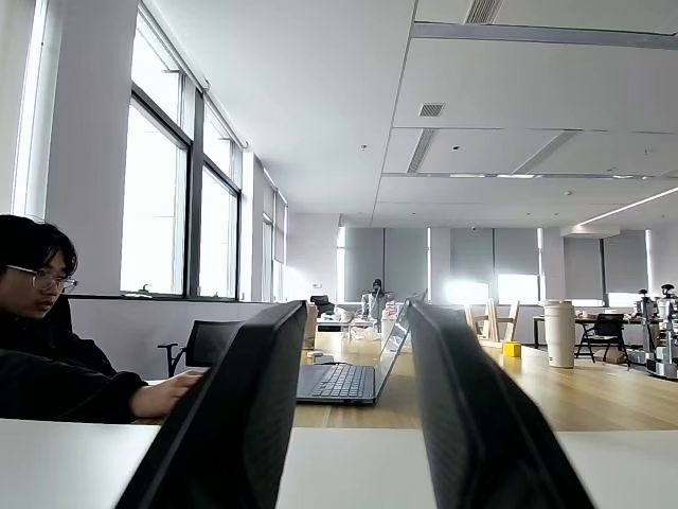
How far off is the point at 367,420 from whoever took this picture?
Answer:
47.8 cm
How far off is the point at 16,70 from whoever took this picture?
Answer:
132.8 cm
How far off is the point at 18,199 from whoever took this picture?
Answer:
137.6 cm
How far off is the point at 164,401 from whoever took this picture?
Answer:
48.8 cm
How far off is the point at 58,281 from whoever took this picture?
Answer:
77.8 cm
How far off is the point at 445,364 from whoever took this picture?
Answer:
6.5 cm
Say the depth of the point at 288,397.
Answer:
8.0 cm
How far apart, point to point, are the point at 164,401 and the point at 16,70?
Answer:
177.6 cm
